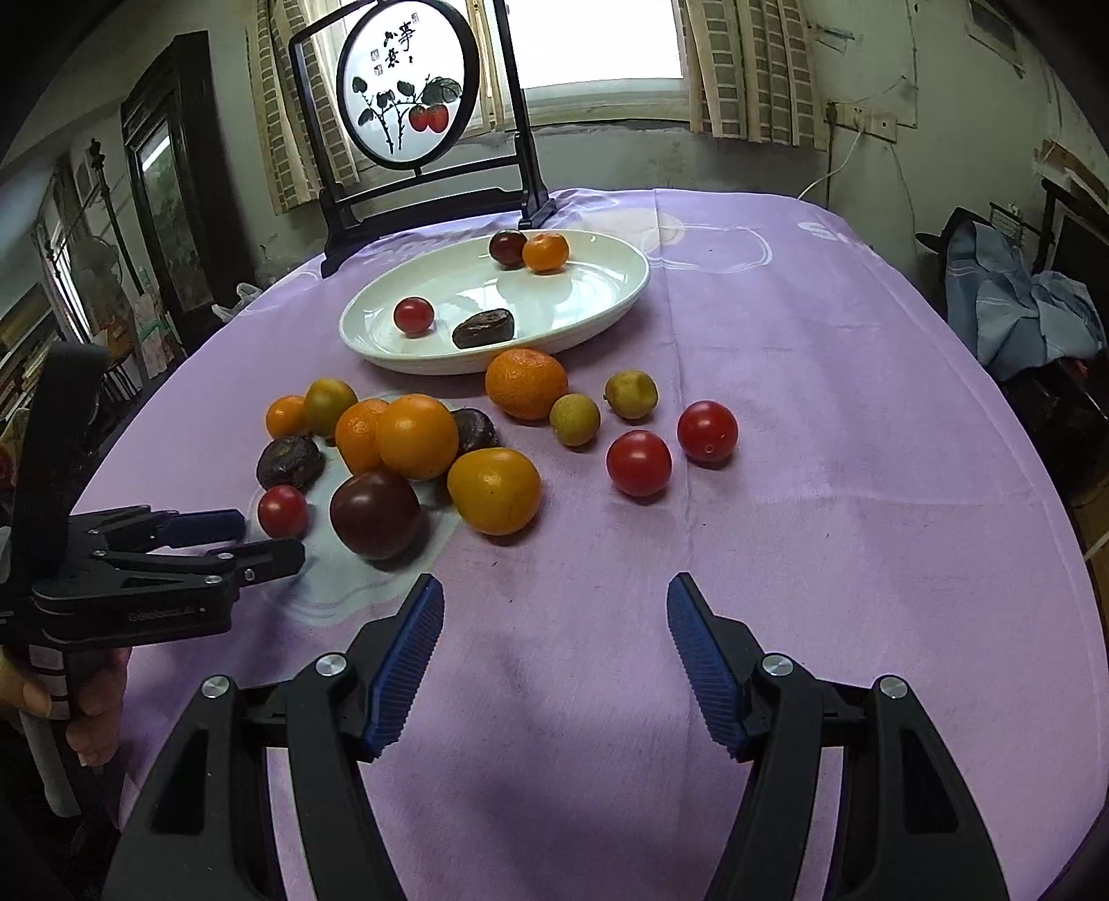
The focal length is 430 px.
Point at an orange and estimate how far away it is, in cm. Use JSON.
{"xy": [525, 380], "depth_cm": 21.5}
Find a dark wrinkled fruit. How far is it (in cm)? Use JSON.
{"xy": [294, 461], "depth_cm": 21.4}
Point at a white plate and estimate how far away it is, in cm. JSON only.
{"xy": [572, 305], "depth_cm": 31.6}
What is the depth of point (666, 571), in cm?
16.1
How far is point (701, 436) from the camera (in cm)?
18.4
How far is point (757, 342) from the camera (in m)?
0.254
